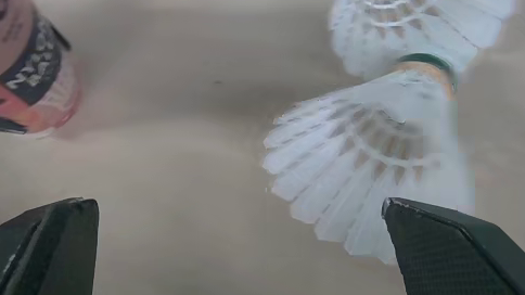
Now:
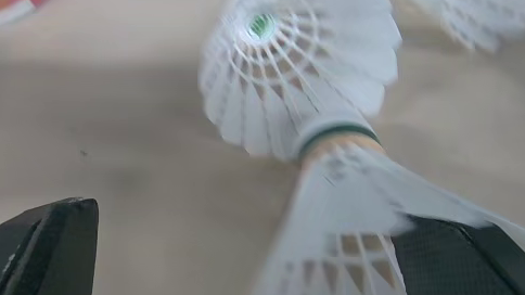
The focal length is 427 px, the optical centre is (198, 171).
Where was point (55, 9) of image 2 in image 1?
out of view
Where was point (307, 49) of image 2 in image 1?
out of view
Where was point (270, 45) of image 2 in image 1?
out of view
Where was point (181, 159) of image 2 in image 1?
[305, 90]
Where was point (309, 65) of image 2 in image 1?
[431, 8]
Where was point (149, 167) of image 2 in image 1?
[276, 95]
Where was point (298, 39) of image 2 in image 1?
out of view
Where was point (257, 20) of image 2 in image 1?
out of view
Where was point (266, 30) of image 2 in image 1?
out of view
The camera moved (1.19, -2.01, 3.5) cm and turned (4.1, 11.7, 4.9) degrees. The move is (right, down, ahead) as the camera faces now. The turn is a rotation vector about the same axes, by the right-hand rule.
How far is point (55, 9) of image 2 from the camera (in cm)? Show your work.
Match in image 1: out of view, so can't triangulate
Estimated depth ≈ 27.3 cm
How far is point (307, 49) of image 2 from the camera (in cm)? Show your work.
Match in image 1: out of view, so can't triangulate
Estimated depth ≈ 15.1 cm
